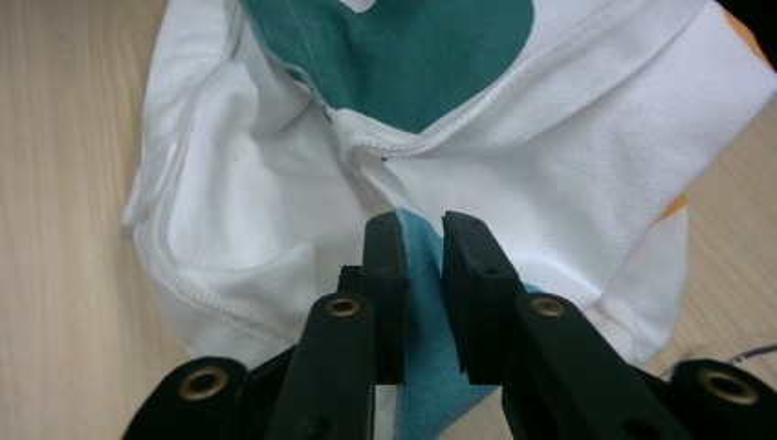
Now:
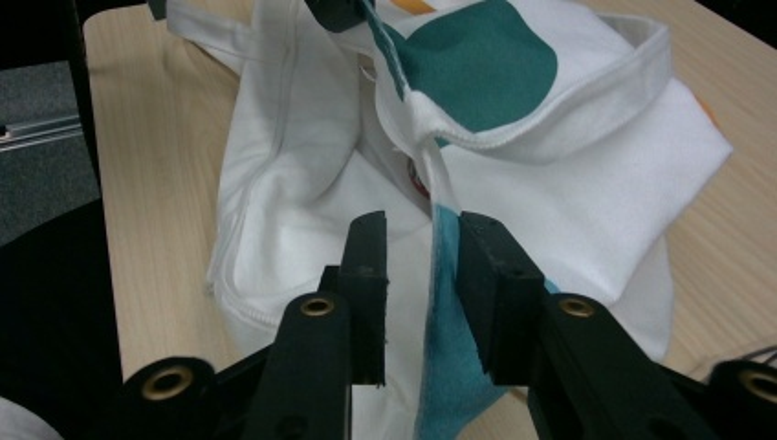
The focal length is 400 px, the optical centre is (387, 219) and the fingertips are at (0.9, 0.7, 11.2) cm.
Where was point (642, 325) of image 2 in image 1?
[648, 312]
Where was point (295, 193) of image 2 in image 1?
[255, 119]
